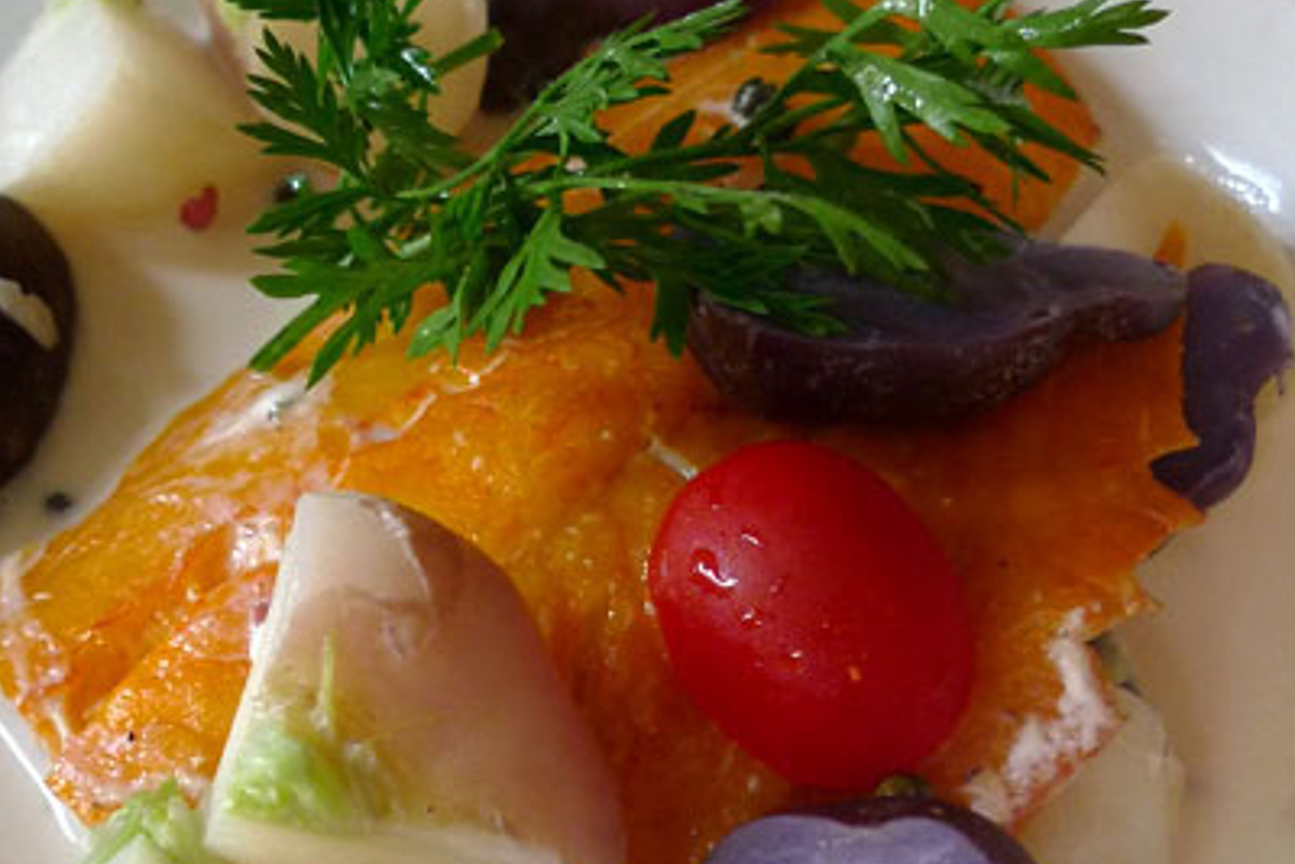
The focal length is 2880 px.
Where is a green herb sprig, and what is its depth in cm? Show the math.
Location: (694, 163)
Endpoints: (254, 228), (1160, 14)
Apparent span = √((1160 − 254)² + (228 − 14)²) = 931 px
True span ≈ 7.8 cm
Depth = focal length × true span ÷ apparent span = 2880 × 7.8 ÷ 931 = 24.1 cm
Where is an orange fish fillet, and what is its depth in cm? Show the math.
Location: (581, 571)
Endpoints: (56, 765), (1183, 503)
Apparent span = √((1183 − 56)² + (765 − 503)²) = 1157 px
True span ≈ 9.7 cm
Depth = focal length × true span ÷ apparent span = 2880 × 9.7 ÷ 1157 = 24.1 cm
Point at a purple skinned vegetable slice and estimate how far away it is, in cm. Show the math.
Location: (934, 338)
Endpoints: (707, 376), (1180, 286)
Apparent span = √((1180 − 707)² + (376 − 286)²) = 481 px
True span ≈ 4.0 cm
Depth = focal length × true span ÷ apparent span = 2880 × 4.0 ÷ 481 = 24.0 cm
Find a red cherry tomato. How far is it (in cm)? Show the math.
Location: (810, 616)
Endpoints: (707, 467), (914, 765)
Apparent span = √((914 − 707)² + (765 − 467)²) = 363 px
True span ≈ 2.9 cm
Depth = focal length × true span ÷ apparent span = 2880 × 2.9 ÷ 363 = 23.0 cm
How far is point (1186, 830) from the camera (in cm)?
24.8
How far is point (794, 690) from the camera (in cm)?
22.5
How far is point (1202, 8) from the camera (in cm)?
28.6
